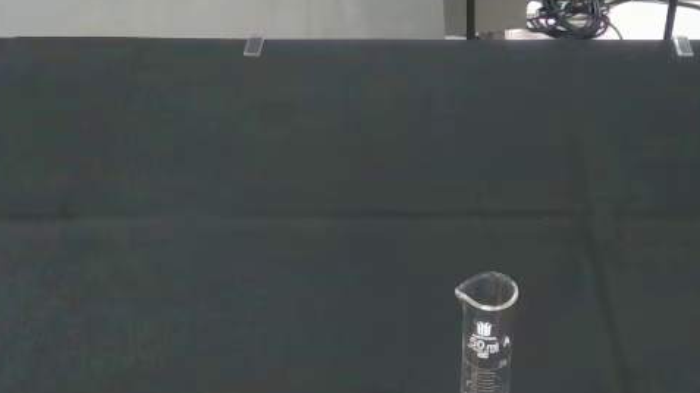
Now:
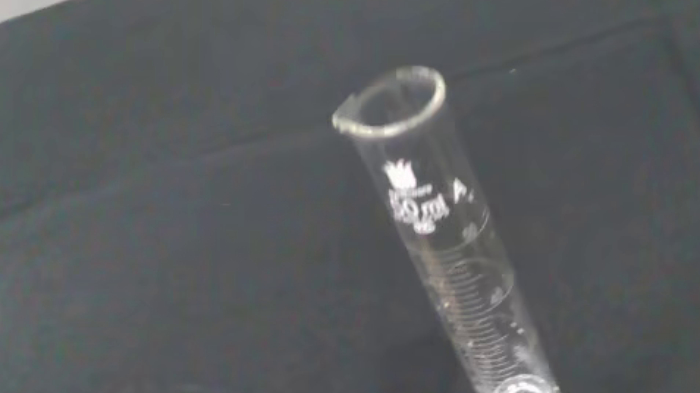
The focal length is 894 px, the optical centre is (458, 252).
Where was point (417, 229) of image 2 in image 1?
[478, 355]
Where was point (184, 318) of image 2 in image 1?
[213, 341]
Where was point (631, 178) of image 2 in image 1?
[549, 325]
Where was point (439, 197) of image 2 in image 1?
[497, 343]
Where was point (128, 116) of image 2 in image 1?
[165, 162]
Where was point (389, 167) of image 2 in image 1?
[479, 324]
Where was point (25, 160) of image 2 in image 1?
[71, 173]
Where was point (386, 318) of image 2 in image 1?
[369, 379]
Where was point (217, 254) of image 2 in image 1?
[241, 298]
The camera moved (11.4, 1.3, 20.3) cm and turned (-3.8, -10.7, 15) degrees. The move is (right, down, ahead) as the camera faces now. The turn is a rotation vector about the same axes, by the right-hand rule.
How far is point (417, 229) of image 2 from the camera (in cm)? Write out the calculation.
Same point in image 1: (478, 355)
Lens distortion: small
Without the rotation = (478, 355) rotated by (3.8, 10.7, -15) degrees = (664, 267)
Parallax in x = 664 − 417 = 247 px
Pixels from centre = 664 − 458 = 206 px
Depth = (focal length × move right − pixels from centre × move ahead) / parallax = (894 × 11.4 − 206 × 20.3) / 247 = (10191.6 − 4181.8) / 247 = 6009.8 / 247 = 24.3 cm
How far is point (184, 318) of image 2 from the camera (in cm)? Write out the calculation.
Same point in image 1: (213, 341)
Lens distortion: small
Without the rotation = (213, 341) rotated by (3.8, 10.7, -15) degrees = (407, 317)
Parallax in x = 407 − 184 = 223 px
Pixels from centre = 407 − 458 = -51 px
Depth = (focal length × move right − pixels from centre × move ahead) / parallax = (894 × 11.4 − (-51) × 20.3) / 223 = (10191.6 − (-1035.3)) / 223 = 11226.9 / 223 = 50.3 cm
